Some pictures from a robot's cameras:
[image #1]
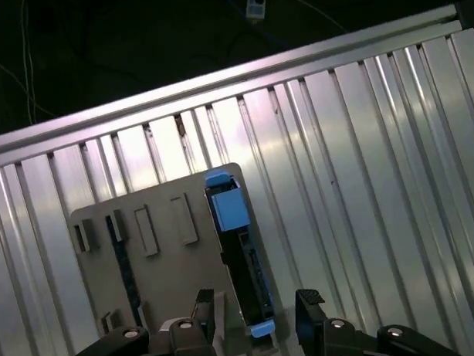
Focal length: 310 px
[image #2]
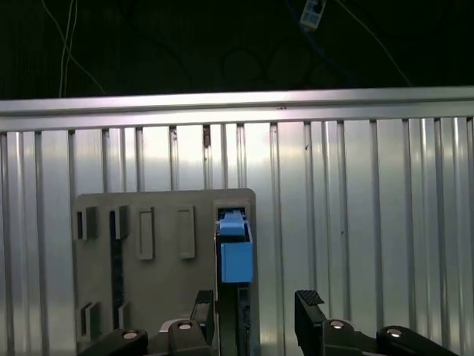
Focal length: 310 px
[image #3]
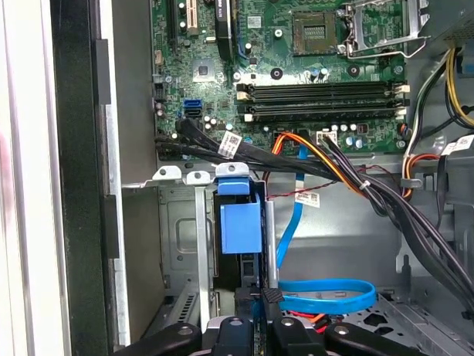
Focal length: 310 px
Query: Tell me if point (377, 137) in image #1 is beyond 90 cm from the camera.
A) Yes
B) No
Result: B)
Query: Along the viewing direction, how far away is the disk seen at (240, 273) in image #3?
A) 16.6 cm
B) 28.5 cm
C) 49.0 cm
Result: A)
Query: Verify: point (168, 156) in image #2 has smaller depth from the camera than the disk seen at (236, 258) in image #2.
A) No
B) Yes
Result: A)
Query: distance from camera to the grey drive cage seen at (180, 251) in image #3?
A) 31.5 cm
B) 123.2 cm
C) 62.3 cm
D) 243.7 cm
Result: A)
